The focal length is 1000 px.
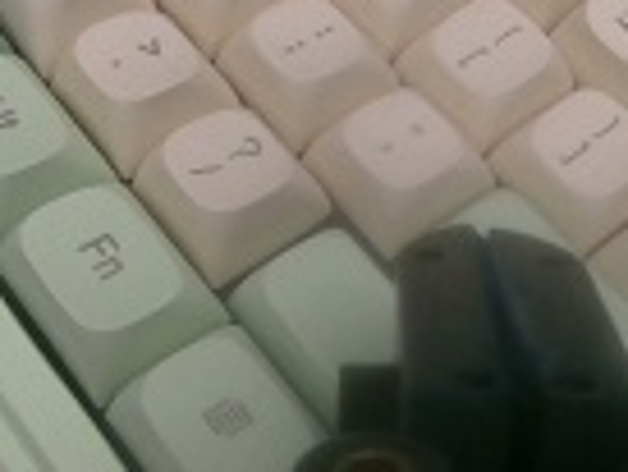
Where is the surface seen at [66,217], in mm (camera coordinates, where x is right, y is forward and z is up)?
(-27, 114, 2)

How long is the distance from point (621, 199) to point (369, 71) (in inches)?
1.39

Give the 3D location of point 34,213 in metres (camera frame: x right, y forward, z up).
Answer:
(-0.031, 0.114, 0.002)

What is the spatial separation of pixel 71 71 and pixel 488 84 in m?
0.052

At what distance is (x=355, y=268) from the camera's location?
0.111 metres

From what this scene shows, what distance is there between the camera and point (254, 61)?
12.8 cm

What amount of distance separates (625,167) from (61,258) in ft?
0.220

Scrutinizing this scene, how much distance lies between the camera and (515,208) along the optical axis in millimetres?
118

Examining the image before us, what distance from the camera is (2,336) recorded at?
0.114 meters

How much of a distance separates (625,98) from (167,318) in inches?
2.57

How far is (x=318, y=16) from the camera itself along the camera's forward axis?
131 mm

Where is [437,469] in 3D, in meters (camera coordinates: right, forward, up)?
(0.009, 0.069, -0.017)

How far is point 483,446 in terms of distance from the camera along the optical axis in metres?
0.075

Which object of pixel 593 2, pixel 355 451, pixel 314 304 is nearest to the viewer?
pixel 355 451

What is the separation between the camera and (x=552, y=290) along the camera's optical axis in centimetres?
8.7

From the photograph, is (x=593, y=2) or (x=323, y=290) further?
(x=593, y=2)

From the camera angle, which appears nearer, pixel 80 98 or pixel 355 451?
pixel 355 451

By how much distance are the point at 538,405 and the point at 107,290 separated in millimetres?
53

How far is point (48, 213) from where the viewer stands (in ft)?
0.374

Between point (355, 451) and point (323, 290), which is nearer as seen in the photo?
point (355, 451)

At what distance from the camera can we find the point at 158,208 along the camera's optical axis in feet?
0.392

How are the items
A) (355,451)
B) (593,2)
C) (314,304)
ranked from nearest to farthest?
1. (355,451)
2. (314,304)
3. (593,2)

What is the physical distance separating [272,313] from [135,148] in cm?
2.8
